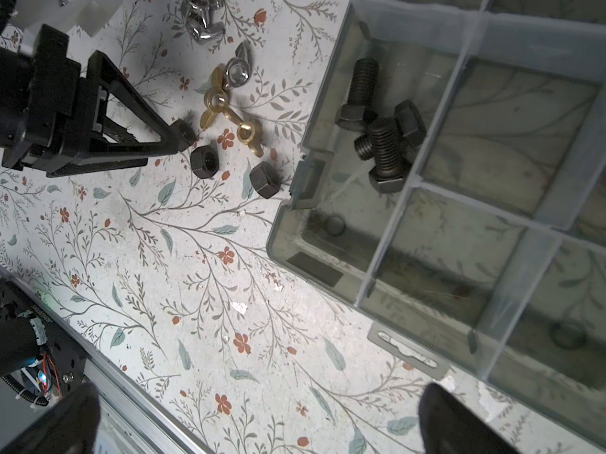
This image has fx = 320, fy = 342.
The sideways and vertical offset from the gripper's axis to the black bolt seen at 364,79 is 68 millimeters right and 68 millimeters up.
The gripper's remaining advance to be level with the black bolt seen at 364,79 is 158 millimeters.
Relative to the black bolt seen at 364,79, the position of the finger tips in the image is lower.
